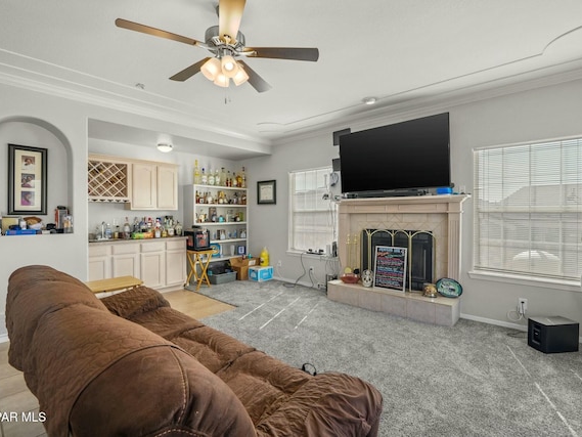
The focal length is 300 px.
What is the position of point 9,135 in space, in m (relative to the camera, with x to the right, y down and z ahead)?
(-3.11, -0.92, 3.40)

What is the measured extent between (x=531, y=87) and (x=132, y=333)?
4216 mm

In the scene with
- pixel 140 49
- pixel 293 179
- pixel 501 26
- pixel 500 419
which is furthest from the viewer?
pixel 293 179

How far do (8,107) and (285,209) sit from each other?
3.87 metres

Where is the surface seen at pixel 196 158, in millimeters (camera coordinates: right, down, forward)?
(-1816, -1173, 5826)

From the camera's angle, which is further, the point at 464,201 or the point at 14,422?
the point at 464,201

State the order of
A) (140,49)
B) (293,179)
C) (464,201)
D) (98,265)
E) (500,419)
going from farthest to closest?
(293,179) > (98,265) > (464,201) > (140,49) > (500,419)

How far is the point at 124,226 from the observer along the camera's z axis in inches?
193

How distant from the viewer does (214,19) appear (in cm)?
226

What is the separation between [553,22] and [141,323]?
382 cm

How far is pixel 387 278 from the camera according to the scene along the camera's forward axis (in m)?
3.97

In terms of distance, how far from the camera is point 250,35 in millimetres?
2436

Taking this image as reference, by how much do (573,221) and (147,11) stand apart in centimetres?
432

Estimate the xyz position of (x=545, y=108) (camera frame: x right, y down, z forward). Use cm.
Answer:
(274, -118, 308)

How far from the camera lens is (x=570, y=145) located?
2.98 meters

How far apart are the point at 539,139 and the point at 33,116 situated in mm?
5414

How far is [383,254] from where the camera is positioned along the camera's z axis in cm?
410

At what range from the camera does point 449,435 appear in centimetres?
172

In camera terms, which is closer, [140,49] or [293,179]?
[140,49]

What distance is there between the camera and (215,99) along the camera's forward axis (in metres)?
3.81

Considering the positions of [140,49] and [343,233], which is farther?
[343,233]

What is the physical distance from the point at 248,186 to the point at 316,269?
237 cm

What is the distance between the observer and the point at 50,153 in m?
3.65
